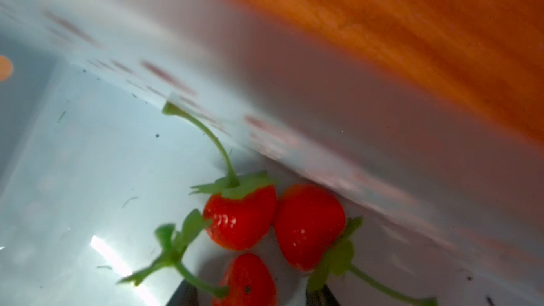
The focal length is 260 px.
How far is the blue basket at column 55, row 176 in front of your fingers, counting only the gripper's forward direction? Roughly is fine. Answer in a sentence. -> Depth-wise, along the approach, the blue basket at column 55, row 176 lies in front of the fingers by 3 cm.
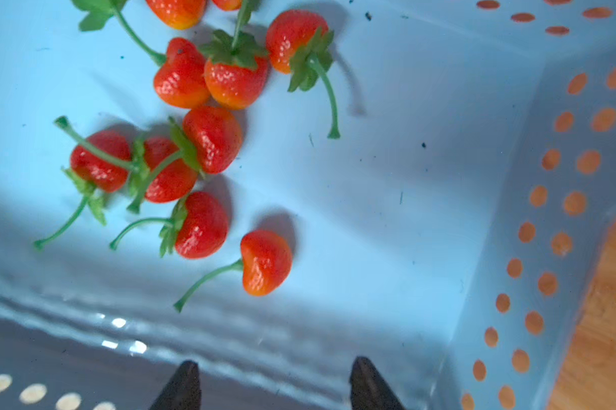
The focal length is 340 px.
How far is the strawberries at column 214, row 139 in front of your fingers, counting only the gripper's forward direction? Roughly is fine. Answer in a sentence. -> Depth-wise, along the approach, the strawberries at column 214, row 139 lies in front of the fingers by 7 cm.
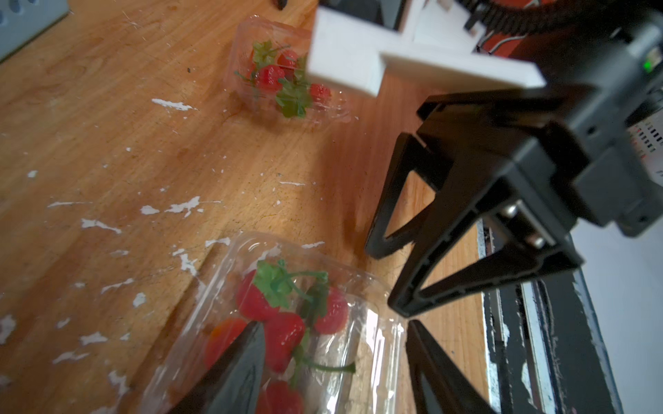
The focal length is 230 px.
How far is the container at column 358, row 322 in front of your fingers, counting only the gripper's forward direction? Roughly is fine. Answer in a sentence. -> Depth-wise, along the approach, the container at column 358, row 322 lies in front of the fingers by 4 cm.
